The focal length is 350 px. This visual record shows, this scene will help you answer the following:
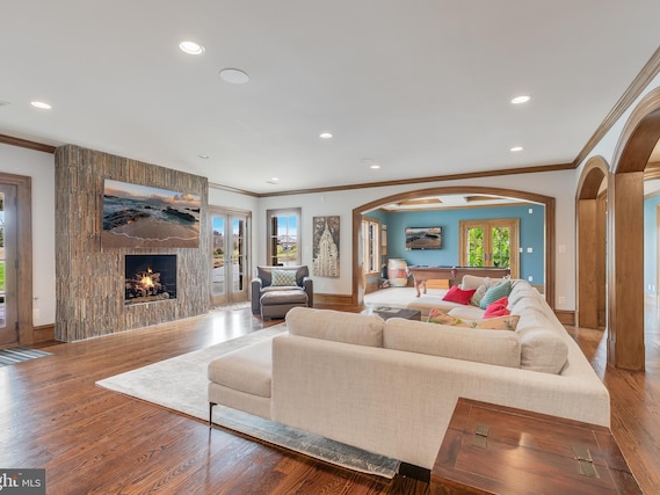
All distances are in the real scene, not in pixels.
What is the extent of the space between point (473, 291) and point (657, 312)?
4255mm

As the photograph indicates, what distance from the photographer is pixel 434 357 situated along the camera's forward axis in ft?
5.91

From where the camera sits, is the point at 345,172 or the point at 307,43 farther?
the point at 345,172

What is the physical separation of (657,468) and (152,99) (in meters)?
4.55

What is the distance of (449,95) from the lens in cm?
309

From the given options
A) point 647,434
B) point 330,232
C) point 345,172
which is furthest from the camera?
point 330,232

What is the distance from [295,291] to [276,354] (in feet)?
13.3

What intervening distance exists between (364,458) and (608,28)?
3.06 metres

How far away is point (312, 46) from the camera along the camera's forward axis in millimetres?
2343

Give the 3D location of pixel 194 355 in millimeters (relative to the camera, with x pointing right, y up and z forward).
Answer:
(-1553, -1239, 3996)

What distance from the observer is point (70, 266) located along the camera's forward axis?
4638 millimetres

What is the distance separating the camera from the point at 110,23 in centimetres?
213

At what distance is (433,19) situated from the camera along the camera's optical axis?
2.06 metres

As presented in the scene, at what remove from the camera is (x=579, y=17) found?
6.69ft

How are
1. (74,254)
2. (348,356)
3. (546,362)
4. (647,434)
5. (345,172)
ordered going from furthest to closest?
(345,172), (74,254), (647,434), (348,356), (546,362)

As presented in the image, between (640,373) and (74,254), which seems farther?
(74,254)

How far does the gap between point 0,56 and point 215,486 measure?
322 centimetres

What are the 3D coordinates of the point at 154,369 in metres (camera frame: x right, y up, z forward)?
(-1.77, -1.24, 3.54)

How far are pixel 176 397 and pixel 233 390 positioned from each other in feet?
2.77

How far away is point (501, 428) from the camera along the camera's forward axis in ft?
3.80

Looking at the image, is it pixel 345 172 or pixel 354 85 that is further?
pixel 345 172

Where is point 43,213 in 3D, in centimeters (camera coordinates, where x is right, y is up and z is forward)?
(-379, 45, 465)

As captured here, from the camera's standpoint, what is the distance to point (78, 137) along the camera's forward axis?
4327mm
